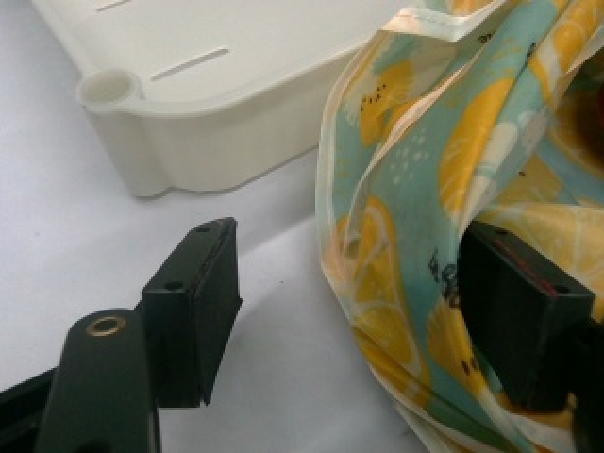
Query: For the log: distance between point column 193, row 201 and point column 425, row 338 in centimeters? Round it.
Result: 9 centimeters.
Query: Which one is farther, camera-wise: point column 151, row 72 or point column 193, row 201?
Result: Point column 151, row 72.
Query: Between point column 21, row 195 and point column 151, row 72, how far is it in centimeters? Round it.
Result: 7 centimeters.
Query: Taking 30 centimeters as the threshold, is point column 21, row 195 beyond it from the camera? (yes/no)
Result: No.
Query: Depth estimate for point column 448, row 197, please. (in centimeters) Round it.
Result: 7 centimeters.
